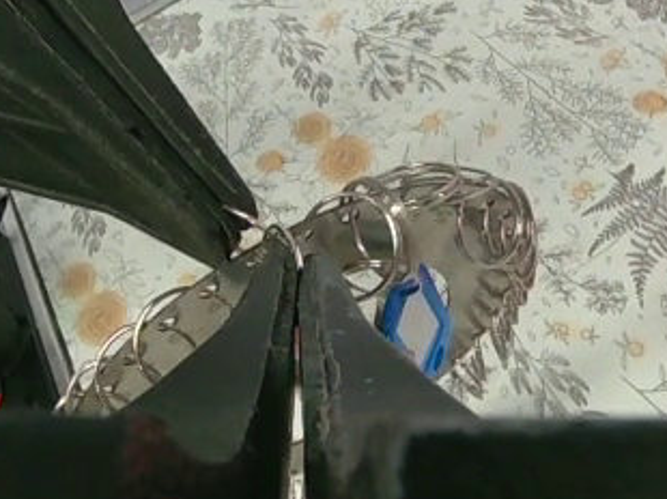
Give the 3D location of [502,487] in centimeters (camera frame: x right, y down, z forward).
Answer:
(0.6, 0.9, 3.3)

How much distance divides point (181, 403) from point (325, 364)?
18 mm

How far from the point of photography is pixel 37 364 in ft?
1.881

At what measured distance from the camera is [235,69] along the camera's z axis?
665 mm

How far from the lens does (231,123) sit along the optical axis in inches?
25.17

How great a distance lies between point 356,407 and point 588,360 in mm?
434

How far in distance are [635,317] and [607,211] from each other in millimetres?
71

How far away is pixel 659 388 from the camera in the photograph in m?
0.472

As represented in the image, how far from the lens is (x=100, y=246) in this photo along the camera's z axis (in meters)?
0.615

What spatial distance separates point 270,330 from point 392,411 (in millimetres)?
27

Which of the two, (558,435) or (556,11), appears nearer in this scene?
(558,435)

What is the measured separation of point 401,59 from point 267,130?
0.114 m

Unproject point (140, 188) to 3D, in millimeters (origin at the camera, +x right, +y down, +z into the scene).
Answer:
(-35, -11, 152)

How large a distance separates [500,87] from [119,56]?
480mm

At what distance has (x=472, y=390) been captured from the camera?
49.8cm

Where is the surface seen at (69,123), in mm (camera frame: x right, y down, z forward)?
(-46, -22, 144)

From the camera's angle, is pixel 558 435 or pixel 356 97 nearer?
pixel 558 435

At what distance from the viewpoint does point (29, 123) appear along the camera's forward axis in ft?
0.508

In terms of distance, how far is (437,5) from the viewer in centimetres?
64.4

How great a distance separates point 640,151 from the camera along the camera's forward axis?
0.542m
